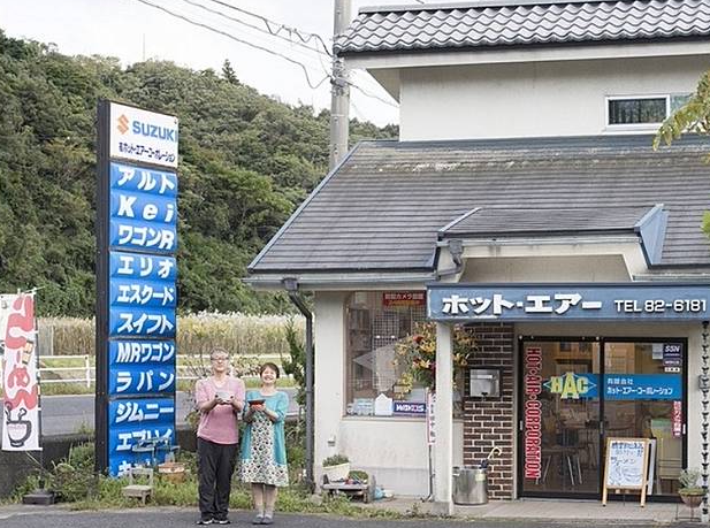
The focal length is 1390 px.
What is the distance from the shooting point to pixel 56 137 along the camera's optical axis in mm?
58230

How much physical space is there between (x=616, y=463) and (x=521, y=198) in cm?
373

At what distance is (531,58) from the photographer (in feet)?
64.0

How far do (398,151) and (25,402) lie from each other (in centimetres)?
697

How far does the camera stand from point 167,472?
55.6 feet

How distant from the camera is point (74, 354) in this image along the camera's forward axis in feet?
138

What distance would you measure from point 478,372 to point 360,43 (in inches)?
215

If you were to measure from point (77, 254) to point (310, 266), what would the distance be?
41.5 m

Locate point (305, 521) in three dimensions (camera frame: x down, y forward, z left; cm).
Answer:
(278, 1497, 53)

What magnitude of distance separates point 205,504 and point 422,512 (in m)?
2.63

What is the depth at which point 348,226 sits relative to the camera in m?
18.2

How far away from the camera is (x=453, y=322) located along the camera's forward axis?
16.0 meters

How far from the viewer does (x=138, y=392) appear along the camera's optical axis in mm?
17277

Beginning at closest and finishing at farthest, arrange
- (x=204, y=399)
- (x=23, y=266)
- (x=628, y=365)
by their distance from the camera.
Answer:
1. (x=204, y=399)
2. (x=628, y=365)
3. (x=23, y=266)

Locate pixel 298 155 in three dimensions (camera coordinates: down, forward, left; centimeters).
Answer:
(-553, 7094, 288)

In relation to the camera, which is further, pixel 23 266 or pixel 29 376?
pixel 23 266

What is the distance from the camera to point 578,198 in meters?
18.1

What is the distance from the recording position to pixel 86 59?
78.2 metres

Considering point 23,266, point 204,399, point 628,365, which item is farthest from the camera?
point 23,266

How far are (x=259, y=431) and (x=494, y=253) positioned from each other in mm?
3559

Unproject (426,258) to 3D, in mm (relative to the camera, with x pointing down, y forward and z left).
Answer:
(-70, 16934, -870)

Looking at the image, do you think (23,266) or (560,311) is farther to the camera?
(23,266)
